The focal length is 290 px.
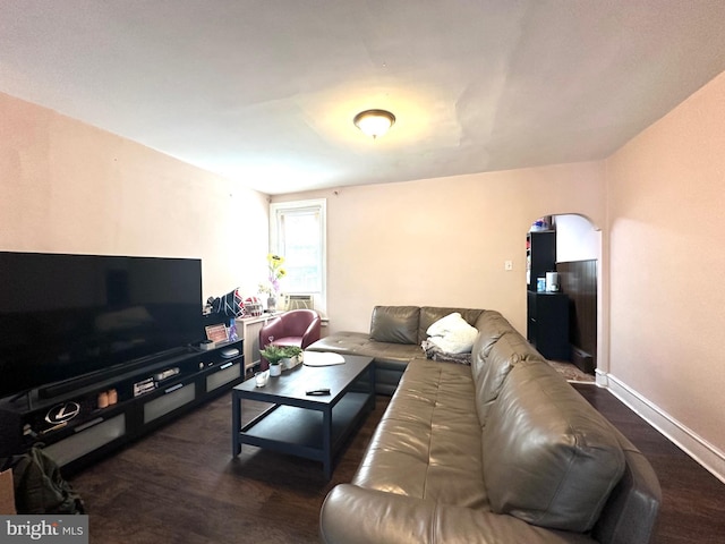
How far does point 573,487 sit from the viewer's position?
2.65 feet

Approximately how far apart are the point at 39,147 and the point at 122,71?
102cm

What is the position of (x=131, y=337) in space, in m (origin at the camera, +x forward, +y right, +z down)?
(2.40, -1.91, 0.54)

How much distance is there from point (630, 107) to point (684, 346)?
71.4 inches

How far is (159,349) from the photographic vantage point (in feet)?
8.63

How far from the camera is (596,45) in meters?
1.56

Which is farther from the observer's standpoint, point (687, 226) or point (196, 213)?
point (196, 213)

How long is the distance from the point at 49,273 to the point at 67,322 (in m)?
0.35

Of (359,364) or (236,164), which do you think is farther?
(236,164)

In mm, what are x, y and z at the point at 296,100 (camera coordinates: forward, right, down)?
(2057, -470, -1216)

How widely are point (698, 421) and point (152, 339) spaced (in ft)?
14.0

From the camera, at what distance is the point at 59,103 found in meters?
2.09

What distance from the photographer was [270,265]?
175 inches

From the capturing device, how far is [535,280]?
4.95 metres

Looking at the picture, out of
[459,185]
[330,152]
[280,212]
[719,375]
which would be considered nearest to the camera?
[719,375]

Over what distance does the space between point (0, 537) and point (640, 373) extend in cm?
434

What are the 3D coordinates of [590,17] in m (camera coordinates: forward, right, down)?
(1.39, 1.09, -1.22)

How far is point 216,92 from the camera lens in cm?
197

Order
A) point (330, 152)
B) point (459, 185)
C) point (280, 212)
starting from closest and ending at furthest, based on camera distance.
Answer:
point (330, 152)
point (459, 185)
point (280, 212)

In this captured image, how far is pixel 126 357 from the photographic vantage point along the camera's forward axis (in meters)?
2.36

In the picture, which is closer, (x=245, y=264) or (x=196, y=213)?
(x=196, y=213)

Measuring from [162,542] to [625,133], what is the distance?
436 cm

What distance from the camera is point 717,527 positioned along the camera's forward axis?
1501 millimetres
